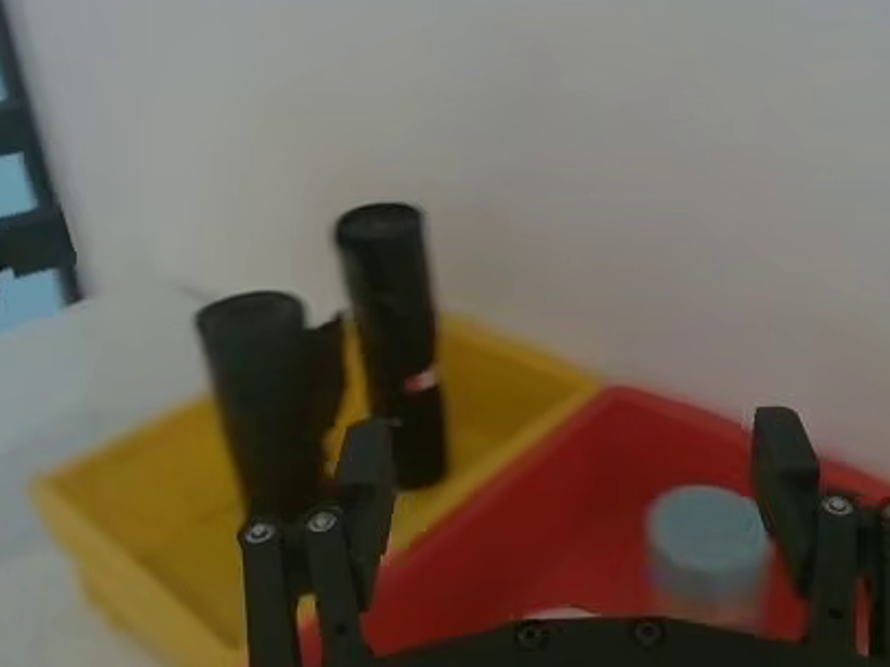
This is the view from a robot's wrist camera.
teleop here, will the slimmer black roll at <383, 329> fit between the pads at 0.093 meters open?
Yes

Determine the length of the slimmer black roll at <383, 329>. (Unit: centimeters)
It's 16.4 centimeters long.

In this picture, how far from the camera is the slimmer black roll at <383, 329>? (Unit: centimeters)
Roughly 44.4 centimeters from the viewpoint.

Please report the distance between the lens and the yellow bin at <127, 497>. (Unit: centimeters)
About 44.1 centimeters.

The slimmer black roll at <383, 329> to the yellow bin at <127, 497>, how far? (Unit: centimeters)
Just about 15.9 centimeters.

